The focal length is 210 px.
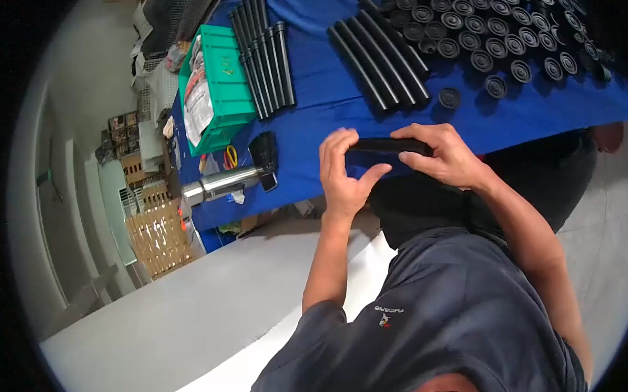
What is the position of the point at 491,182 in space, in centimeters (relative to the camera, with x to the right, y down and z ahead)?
(24.5, -2.2, 21.6)

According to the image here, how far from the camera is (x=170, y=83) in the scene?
227.2 centimetres

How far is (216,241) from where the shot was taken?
57.19 inches

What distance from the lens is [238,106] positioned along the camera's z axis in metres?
0.513

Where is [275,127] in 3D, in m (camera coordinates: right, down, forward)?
(-0.104, -0.185, 0.540)

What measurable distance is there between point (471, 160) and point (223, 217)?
96.4cm

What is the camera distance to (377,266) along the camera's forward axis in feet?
2.570

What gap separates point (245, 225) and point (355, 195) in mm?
1188

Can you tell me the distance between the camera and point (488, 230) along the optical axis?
1.014ft

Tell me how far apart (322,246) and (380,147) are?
0.211m

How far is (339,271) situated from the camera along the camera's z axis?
368 mm

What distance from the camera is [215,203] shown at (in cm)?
94.9

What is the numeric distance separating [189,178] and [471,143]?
147.2cm

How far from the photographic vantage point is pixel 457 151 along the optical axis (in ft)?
0.729

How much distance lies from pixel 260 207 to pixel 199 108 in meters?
0.385

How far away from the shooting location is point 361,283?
729mm

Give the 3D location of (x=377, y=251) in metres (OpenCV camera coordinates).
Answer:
(0.261, 0.228, 0.822)
